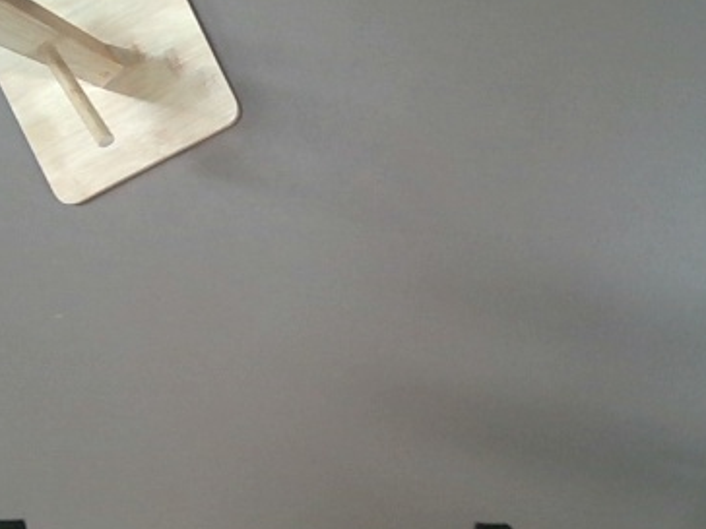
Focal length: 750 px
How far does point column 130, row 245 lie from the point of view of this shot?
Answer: ~59.2 cm
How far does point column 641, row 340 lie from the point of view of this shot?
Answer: ~59.1 cm
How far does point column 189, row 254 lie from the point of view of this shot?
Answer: ~59.2 cm
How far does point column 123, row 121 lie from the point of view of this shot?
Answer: ~57.7 cm
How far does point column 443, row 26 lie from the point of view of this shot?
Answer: ~57.4 cm
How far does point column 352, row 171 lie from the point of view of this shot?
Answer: ~58.4 cm
